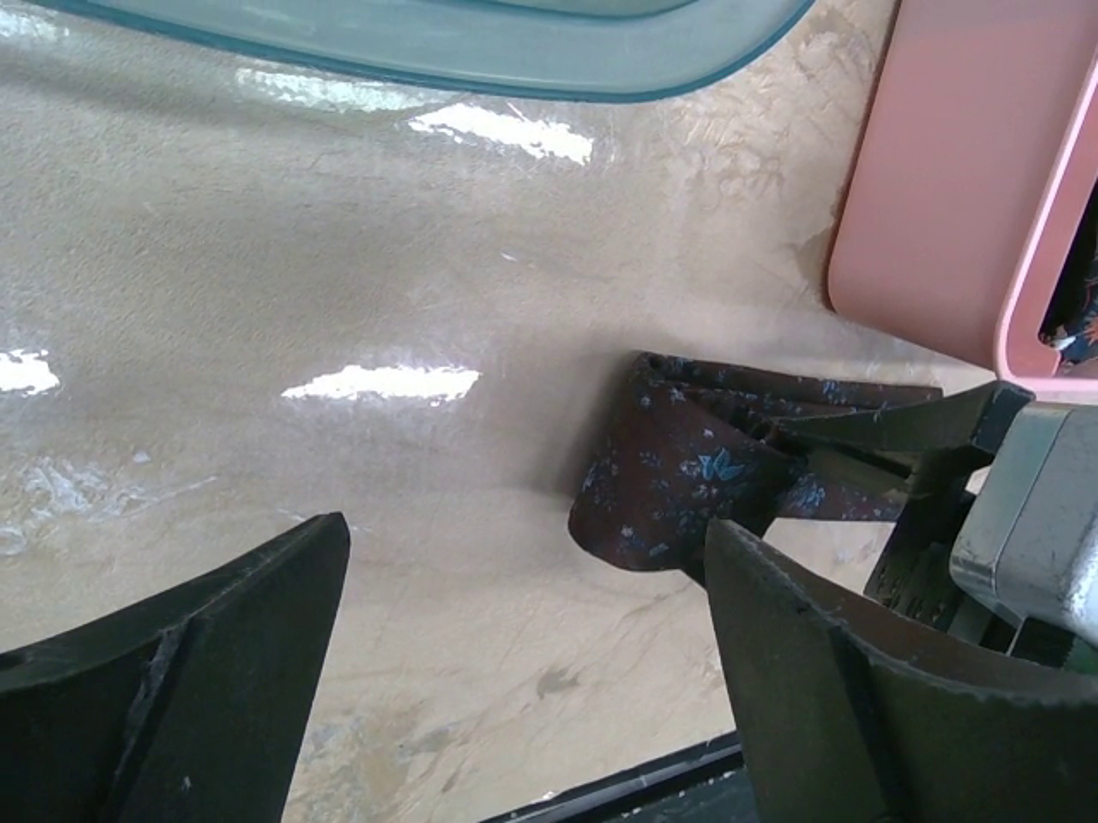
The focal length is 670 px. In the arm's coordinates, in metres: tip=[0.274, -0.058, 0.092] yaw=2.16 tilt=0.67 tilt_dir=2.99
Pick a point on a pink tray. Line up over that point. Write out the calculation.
Pink tray: at (978, 162)
Going straight down, the gripper lands at: (409, 411)
Offset right in the image ≈ 0.186 m
Offset up in the image ≈ 0.077 m
Image right, in the arm's axes = (cos(yaw), sin(yaw)) = (cos(2.16), sin(2.16)) = (-0.556, 0.831)
Image up, in the arm's axes = (-sin(yaw), cos(yaw)) = (-0.831, -0.556)
Move = offset right * image right + offset up * image up = 0.186 * (-0.556, 0.831) + 0.077 * (-0.831, -0.556) = (-0.167, 0.112) m
New position = tip + move = (0.274, -0.058) + (-0.167, 0.112) = (0.107, 0.054) m
Length of the move = sqrt((-0.167)^2 + 0.112^2) = 0.201 m
Already lined up (within 0.02 m)? 0.201 >= 0.02, so no
